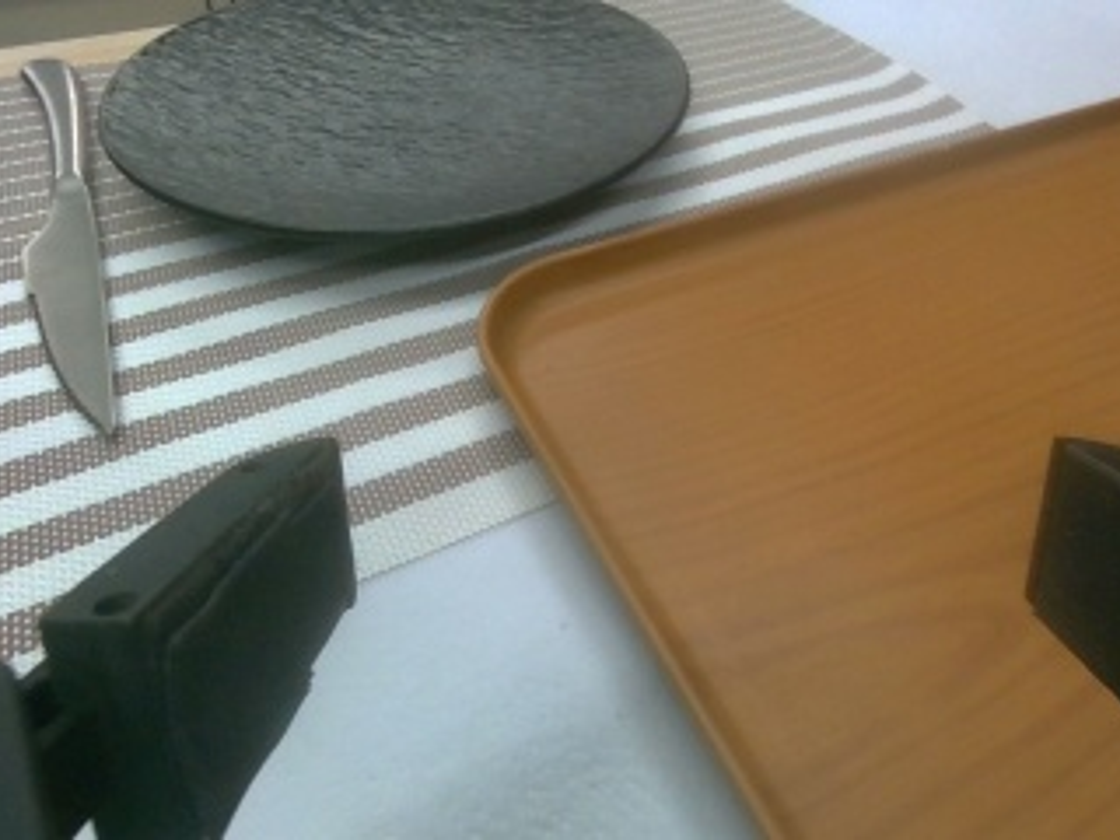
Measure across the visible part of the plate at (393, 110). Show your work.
Actual size ≈ 19.6 cm
Opposite edges: (99, 119), (680, 119)
Size in pixels = 680 - 99 = 581 px
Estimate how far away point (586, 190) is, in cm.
23.3
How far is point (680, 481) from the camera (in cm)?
18.5
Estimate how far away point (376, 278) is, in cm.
23.4
